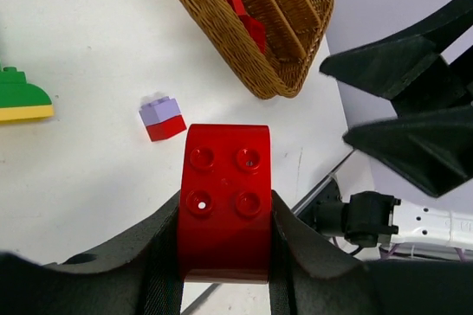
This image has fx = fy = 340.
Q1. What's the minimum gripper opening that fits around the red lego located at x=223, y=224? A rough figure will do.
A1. The red lego located at x=223, y=224 is roughly 30 mm across.

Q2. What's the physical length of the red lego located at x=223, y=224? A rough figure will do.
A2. Based on the photo, the length of the red lego located at x=223, y=224 is estimated at 53 mm.

